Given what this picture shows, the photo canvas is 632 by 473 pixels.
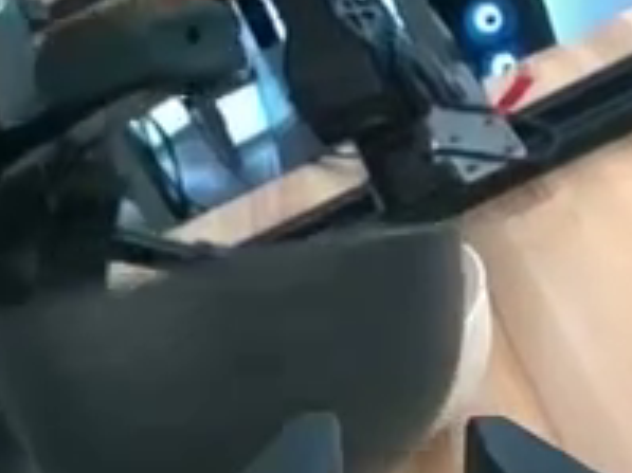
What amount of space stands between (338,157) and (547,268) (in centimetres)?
29.3

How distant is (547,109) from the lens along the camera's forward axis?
0.80 m

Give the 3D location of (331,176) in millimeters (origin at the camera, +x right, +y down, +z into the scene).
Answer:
(14, -51, 897)

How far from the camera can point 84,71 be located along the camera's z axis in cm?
32.8

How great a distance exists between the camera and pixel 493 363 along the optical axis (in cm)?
62.3

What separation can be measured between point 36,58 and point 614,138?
1.725 ft

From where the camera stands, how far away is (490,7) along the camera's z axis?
2.13 meters

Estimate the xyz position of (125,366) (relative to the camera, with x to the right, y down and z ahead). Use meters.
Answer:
(-0.066, 0.045, 0.358)

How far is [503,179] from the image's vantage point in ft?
2.52

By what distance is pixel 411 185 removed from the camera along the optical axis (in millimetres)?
753

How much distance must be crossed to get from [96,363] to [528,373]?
0.32m

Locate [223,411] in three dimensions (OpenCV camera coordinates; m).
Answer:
(-0.033, 0.062, 0.367)

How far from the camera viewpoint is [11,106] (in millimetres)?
329

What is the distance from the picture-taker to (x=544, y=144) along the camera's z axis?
76.6cm

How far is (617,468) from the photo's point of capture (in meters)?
0.52
